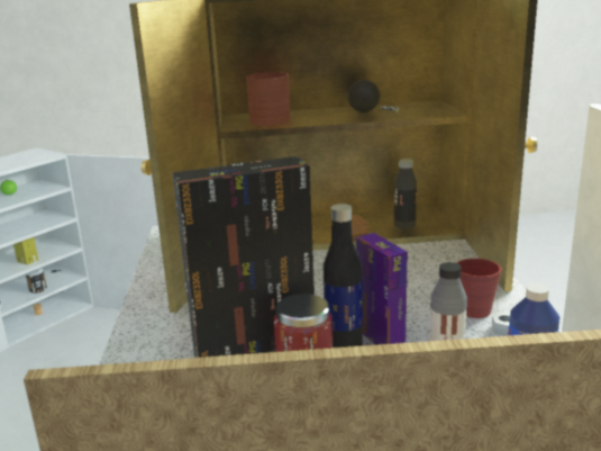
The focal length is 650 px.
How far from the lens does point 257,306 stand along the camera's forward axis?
37.29 inches

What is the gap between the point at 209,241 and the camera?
88.8 cm

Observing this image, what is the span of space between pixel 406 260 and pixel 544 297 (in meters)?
0.194

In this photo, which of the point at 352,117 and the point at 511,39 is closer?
the point at 511,39

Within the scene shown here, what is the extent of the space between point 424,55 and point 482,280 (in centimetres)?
59.9

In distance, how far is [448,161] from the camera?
145.6cm

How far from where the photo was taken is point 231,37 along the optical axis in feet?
4.536

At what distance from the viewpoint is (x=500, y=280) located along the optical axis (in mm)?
1191

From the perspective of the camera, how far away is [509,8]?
107.5cm

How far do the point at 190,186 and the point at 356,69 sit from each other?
0.702 metres

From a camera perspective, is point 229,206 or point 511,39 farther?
point 511,39

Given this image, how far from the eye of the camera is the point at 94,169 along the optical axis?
2779 millimetres

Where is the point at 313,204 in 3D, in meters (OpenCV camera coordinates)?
(0.032, -0.051, 1.535)

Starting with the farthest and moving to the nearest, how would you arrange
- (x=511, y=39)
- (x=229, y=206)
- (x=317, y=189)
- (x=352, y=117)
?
(x=317, y=189) → (x=352, y=117) → (x=511, y=39) → (x=229, y=206)

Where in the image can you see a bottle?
(344, 281)

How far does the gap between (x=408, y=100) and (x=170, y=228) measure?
65.9cm

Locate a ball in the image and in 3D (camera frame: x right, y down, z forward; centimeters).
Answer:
(363, 96), at (13.0, -26.8, 134.9)

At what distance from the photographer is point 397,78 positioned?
144.7 cm

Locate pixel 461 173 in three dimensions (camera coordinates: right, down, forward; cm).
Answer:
(33.9, -10.9, 137.7)
